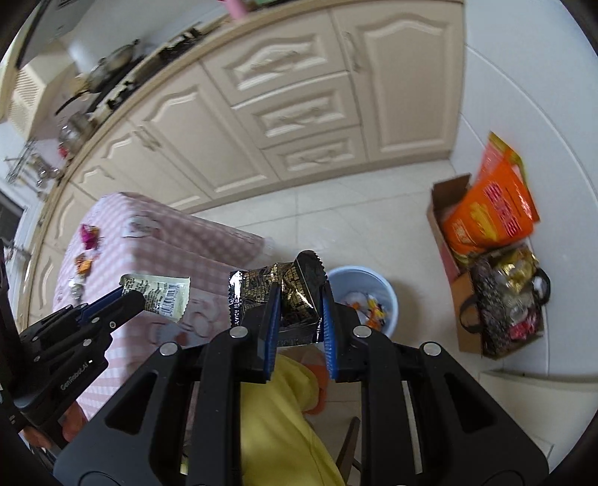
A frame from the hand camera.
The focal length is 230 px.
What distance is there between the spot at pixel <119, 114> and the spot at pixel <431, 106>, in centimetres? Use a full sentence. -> The Euclidean distance from the spot at pixel <119, 114> to the spot at pixel <431, 106> measures 118.5 centimetres.
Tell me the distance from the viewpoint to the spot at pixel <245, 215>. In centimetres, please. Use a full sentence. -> The depth of the spot at pixel <245, 215> is 116.7 centimetres.
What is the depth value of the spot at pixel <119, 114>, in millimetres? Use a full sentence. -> Looking through the camera, the spot at pixel <119, 114> is about 607 millimetres away.
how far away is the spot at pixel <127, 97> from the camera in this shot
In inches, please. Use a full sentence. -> Seen from the camera, the spot at pixel <127, 97> lies at a depth of 23.7 inches.
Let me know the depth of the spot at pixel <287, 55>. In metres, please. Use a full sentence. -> The spot at pixel <287, 55> is at a depth of 0.529 metres.
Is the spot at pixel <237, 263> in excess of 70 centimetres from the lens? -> no
